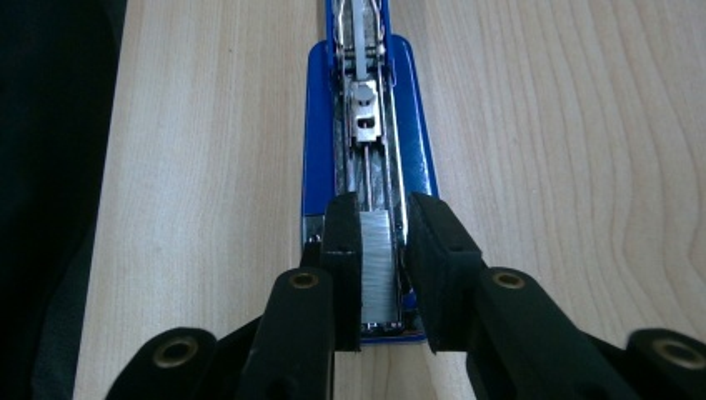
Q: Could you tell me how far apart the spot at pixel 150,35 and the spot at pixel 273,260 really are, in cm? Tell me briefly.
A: About 13.8 cm.
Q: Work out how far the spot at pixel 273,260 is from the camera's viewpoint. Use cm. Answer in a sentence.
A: The camera is 15.3 cm from the spot at pixel 273,260.
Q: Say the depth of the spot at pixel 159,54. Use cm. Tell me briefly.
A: 18.5 cm.
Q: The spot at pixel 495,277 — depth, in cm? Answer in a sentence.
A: The camera is 7.0 cm from the spot at pixel 495,277.
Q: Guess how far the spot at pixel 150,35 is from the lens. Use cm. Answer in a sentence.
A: I'd estimate 18.8 cm.
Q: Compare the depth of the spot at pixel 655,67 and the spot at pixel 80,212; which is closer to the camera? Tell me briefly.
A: Should be the spot at pixel 655,67.
